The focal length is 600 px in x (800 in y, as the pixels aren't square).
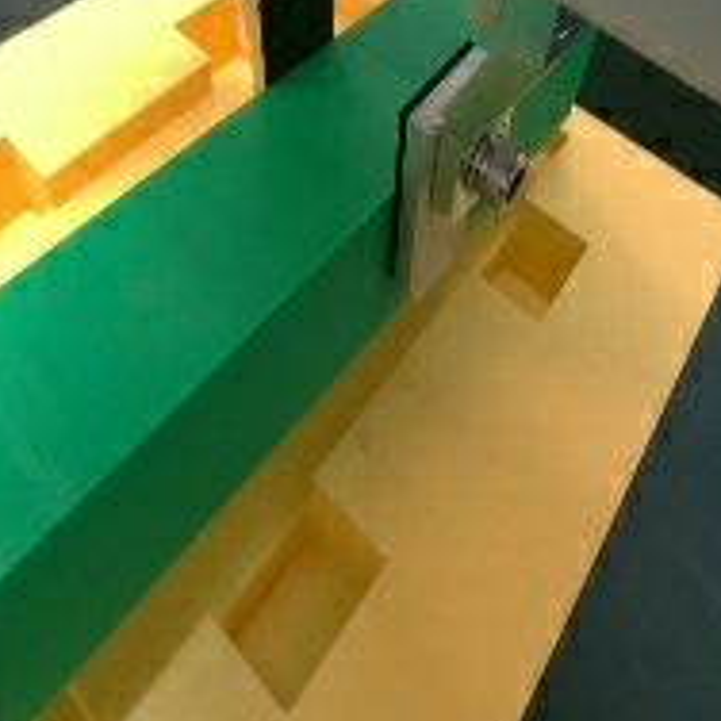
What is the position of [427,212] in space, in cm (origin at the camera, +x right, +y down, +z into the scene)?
(1.4, -2.3, 12.2)

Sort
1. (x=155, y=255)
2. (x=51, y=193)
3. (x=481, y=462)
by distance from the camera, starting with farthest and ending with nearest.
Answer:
(x=51, y=193)
(x=481, y=462)
(x=155, y=255)

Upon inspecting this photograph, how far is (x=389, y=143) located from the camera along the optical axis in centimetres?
13.0

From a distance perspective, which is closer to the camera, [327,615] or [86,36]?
[327,615]

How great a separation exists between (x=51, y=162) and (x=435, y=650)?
0.155m

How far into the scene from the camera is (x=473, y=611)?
0.438 feet

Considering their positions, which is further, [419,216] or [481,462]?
[481,462]

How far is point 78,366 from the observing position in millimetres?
95

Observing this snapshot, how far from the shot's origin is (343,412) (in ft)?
0.528

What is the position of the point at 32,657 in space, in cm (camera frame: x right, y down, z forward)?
(-5.2, 3.5, 9.3)

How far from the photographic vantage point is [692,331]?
0.577ft

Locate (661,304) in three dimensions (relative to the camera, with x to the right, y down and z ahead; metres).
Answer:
(0.088, -0.012, 0.180)

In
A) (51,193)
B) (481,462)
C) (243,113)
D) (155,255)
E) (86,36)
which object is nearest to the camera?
(155,255)

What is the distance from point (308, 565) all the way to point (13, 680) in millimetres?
74

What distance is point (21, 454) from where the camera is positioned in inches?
3.45

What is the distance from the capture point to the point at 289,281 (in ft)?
0.356

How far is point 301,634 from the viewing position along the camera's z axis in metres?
0.145

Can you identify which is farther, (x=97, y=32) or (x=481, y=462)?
(x=97, y=32)

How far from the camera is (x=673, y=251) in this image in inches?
7.49

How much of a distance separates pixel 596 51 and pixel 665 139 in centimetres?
4.2

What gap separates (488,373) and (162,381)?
0.094m

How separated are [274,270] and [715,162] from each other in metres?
0.231

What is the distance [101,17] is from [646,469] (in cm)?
23.7
